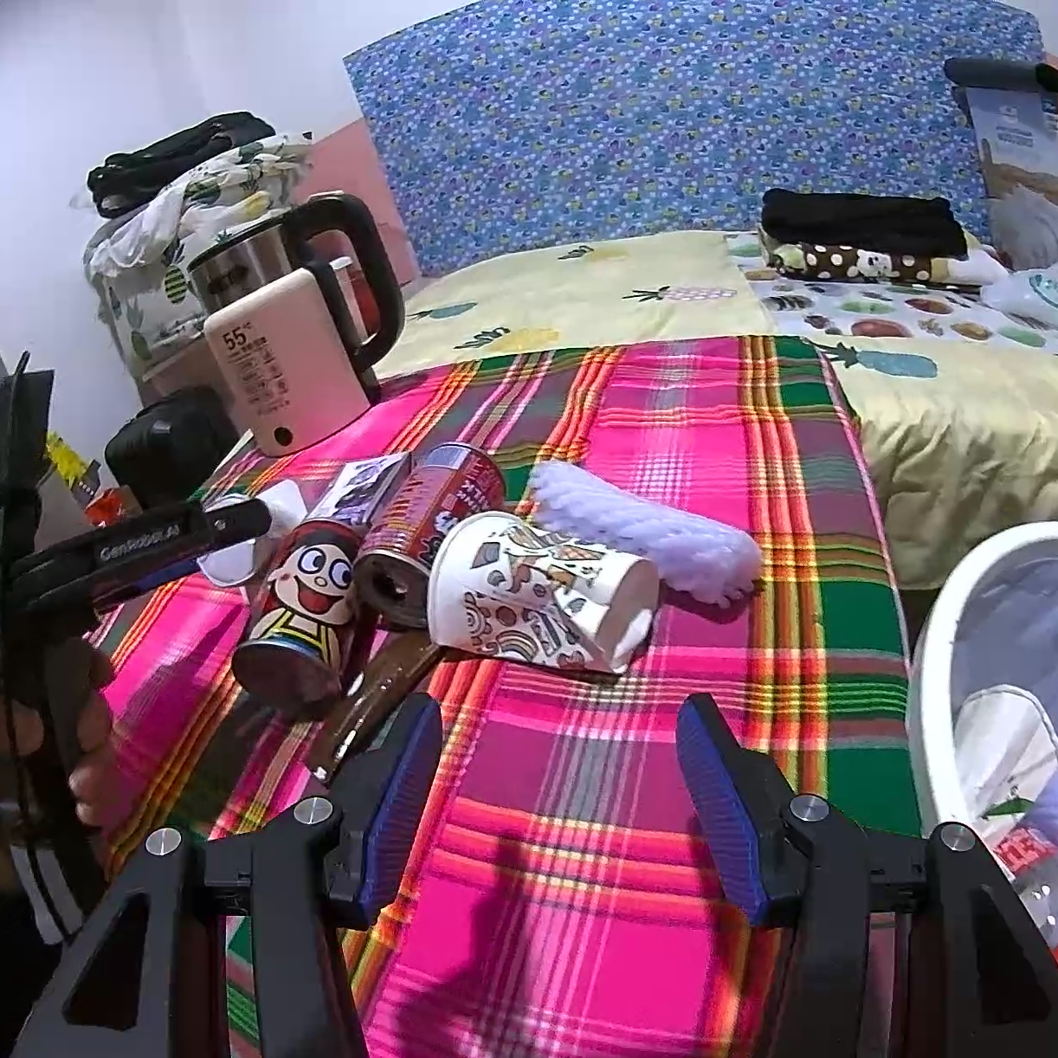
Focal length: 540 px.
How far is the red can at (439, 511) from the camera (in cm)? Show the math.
Real size ~ 9.4 cm
Edge pixels: (377, 610), (479, 449)
Size in the image = sqrt((479 - 377)**2 + (610 - 449)**2) = 191 px
Depth = focal length * real size / size in the image = 540 * 9.4 / 191 = 26.6 cm
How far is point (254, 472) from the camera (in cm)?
44.8
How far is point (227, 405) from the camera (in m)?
0.97
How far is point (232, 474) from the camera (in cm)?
46.0
